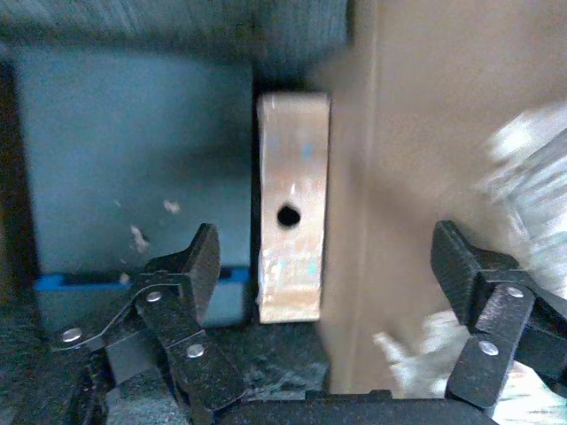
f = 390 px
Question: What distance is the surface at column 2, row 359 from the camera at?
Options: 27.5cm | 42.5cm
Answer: 27.5cm

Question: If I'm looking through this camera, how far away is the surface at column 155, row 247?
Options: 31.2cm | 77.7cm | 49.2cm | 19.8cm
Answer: 31.2cm

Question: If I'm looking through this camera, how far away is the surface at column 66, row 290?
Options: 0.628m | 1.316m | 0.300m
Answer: 0.300m

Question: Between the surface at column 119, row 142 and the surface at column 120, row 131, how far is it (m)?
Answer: 0.008m

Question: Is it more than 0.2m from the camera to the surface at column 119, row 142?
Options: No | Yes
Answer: Yes

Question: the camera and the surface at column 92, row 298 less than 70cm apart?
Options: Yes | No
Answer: Yes

